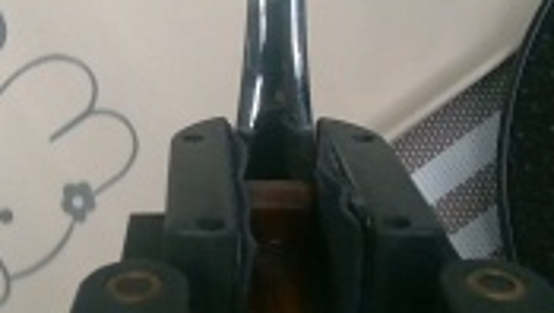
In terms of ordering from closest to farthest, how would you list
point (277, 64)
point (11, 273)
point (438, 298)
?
point (438, 298), point (277, 64), point (11, 273)

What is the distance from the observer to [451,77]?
218mm

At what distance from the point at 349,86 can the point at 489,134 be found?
0.046m

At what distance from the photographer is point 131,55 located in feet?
0.717

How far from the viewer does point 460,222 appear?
0.727ft

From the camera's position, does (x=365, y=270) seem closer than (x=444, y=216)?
Yes

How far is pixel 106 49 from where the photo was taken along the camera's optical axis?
0.716 feet

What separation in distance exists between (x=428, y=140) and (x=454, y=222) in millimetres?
27

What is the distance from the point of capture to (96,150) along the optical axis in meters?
0.216

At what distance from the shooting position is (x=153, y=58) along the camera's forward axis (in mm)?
219

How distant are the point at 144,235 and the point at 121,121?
13.8 centimetres

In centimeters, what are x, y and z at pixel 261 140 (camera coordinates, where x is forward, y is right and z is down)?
(9.7, -0.2, -0.2)

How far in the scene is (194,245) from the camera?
72 mm

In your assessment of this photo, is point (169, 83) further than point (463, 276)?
Yes

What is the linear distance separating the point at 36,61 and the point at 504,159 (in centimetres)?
14.6

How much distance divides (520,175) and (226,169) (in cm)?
13.7

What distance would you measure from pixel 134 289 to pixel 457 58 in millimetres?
174

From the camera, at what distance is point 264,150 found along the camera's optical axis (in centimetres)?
9.7

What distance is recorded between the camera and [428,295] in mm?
76

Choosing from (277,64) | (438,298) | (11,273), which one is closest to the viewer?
(438,298)

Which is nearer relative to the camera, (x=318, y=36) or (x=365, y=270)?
(x=365, y=270)

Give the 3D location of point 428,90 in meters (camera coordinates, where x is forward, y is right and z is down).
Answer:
(0.219, 0.047, -0.021)

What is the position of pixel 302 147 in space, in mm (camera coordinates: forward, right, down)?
(98, 3, -1)
